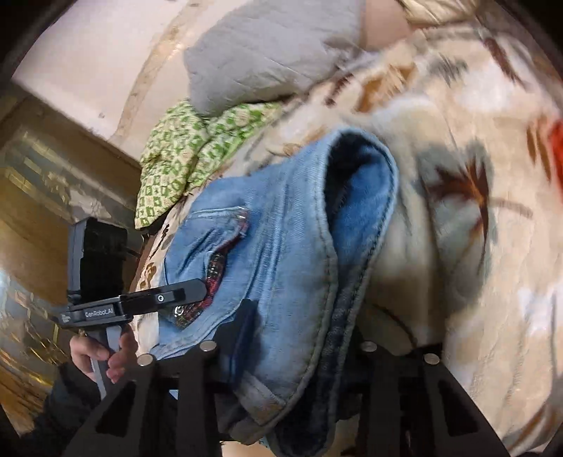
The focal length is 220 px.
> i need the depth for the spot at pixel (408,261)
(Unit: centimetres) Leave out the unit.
11.9
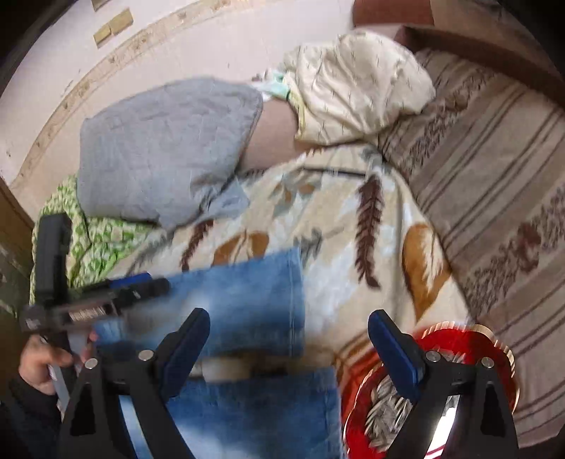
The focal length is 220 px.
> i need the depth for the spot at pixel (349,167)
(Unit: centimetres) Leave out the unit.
43.1
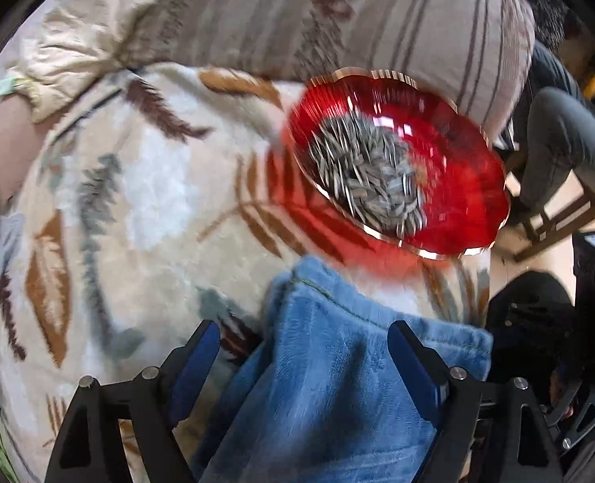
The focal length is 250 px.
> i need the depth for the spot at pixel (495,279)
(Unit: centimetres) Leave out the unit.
63.4
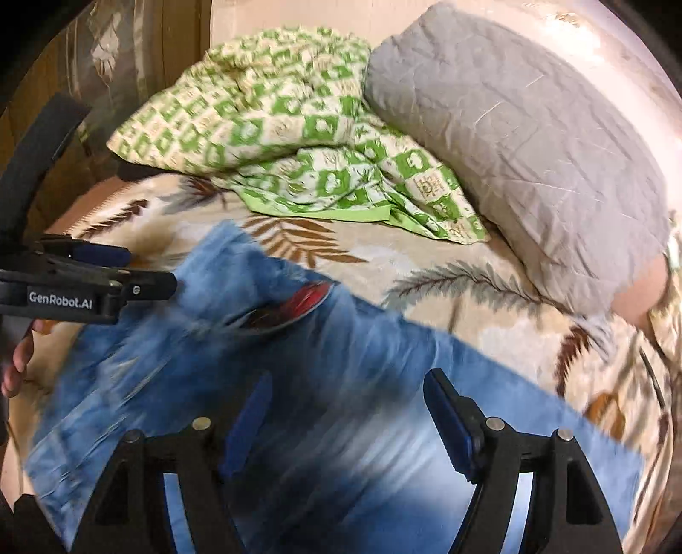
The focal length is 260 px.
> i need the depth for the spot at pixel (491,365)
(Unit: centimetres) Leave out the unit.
20.1
